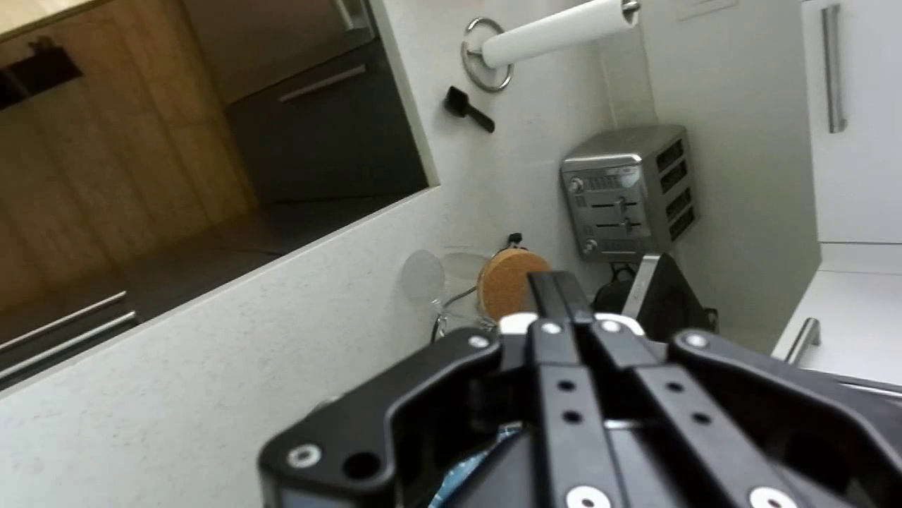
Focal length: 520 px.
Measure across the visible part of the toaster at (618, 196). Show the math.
Physical span ≈ 30.1 cm
Opposite edges: (566, 205), (696, 184)
Apparent span = √((696 - 566)² + (205 - 184)²) = 132 px
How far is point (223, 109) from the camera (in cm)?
144.5
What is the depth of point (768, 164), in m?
1.086
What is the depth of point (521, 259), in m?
0.712
